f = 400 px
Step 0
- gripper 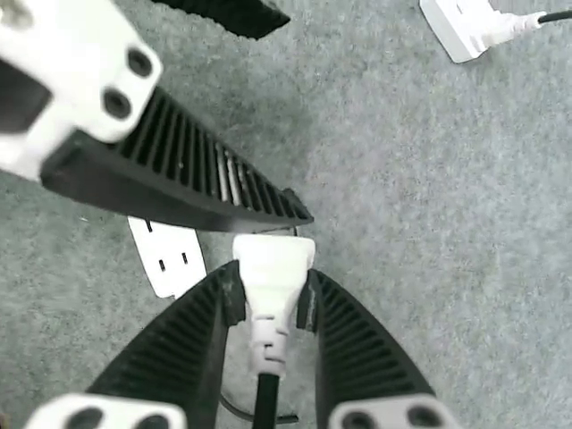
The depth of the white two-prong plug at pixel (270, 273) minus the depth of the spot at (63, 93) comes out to 2.0 inches.
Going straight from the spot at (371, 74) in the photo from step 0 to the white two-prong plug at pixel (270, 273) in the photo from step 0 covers 7.1 inches.
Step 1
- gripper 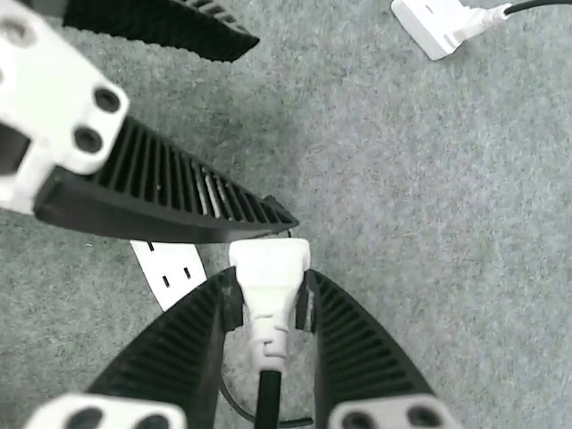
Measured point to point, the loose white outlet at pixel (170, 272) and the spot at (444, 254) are 7.7 inches apart.
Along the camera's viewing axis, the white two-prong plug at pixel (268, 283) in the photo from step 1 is 4.5 inches out.
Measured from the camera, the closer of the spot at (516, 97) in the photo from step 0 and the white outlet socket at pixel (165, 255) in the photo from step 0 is the white outlet socket at pixel (165, 255) in the photo from step 0.
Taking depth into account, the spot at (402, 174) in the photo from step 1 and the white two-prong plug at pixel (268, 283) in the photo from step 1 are 7.6 inches apart.
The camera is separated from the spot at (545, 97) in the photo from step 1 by 12.4 inches.
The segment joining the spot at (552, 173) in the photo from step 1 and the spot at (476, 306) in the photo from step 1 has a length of 4.9 inches.
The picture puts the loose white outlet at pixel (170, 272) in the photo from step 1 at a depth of 8.5 inches.
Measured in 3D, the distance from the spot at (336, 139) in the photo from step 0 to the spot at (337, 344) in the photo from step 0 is 6.9 inches.
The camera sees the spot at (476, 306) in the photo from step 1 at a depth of 12.3 inches.
